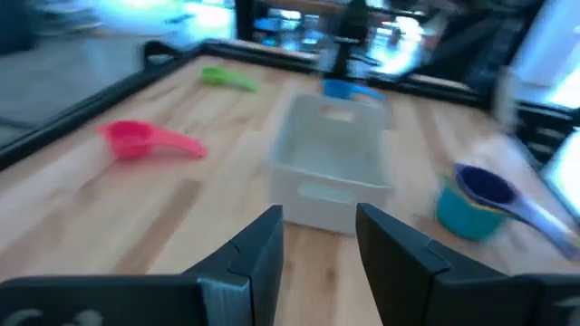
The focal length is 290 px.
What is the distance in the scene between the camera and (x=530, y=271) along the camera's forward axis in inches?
13.23

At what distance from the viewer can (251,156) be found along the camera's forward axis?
1.478ft

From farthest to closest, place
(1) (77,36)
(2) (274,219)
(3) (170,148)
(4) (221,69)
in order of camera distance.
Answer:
1. (1) (77,36)
2. (4) (221,69)
3. (3) (170,148)
4. (2) (274,219)

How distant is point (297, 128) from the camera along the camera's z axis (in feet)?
1.546

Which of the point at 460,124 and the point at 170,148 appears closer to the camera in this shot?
the point at 170,148

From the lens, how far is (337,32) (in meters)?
0.689

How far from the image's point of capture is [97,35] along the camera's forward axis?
3757 mm

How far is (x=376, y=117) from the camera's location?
0.451 m

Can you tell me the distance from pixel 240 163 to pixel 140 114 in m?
0.220

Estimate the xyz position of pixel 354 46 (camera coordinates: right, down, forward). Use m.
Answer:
(0.149, -0.284, 0.697)

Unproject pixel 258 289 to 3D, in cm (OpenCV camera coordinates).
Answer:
(-0.7, 2.7, 6.4)

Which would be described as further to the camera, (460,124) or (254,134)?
(460,124)

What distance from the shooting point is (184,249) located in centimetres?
29.7

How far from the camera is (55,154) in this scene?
1.279 ft

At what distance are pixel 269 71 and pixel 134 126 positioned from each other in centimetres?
45.7

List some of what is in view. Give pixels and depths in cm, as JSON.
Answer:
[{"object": "blue cup", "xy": [349, 89], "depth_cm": 73.5}]

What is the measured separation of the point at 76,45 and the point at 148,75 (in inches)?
147.76

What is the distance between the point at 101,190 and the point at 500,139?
29.35 inches
